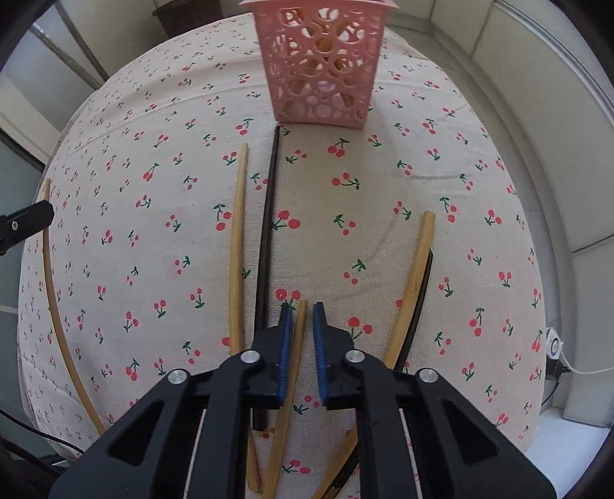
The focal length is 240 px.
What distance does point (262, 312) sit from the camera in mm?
126

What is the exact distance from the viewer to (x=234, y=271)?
131 millimetres

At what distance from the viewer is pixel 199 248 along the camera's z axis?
140mm

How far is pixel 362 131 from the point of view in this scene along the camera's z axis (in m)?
0.155

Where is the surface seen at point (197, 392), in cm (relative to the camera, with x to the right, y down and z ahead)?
(-3.6, 4.7, 6.4)

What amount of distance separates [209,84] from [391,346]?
27.6 centimetres

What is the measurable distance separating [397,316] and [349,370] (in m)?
0.061

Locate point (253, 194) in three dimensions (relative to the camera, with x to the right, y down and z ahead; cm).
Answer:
(-3.1, -3.8, 14.6)

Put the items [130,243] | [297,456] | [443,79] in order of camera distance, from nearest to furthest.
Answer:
[297,456] < [130,243] < [443,79]

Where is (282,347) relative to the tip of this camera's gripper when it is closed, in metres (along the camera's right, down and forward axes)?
(-0.009, 0.000, -0.043)

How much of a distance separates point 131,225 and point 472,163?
0.274m

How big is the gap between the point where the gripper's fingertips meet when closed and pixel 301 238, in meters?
0.046

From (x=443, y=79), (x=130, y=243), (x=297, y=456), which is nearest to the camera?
(x=297, y=456)

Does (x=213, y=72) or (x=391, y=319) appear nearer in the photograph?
(x=391, y=319)

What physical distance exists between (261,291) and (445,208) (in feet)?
0.425

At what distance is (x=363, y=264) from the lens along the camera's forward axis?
0.131 metres

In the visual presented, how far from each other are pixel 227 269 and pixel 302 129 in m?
0.112

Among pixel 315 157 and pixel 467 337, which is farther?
pixel 315 157

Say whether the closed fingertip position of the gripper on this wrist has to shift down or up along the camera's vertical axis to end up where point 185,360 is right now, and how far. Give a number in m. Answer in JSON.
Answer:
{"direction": "down", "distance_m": 0.030}

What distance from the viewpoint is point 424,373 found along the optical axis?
0.066 metres

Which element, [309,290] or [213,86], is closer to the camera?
[309,290]

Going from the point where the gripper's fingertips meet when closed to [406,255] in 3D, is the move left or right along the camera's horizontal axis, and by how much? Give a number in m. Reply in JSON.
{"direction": "right", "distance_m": 0.060}

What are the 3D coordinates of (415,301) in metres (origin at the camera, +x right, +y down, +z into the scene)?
(0.062, 0.027, 0.119)

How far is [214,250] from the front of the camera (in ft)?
0.455

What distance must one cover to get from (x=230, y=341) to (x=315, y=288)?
57 millimetres

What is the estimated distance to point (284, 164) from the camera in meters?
0.150

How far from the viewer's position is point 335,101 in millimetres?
133
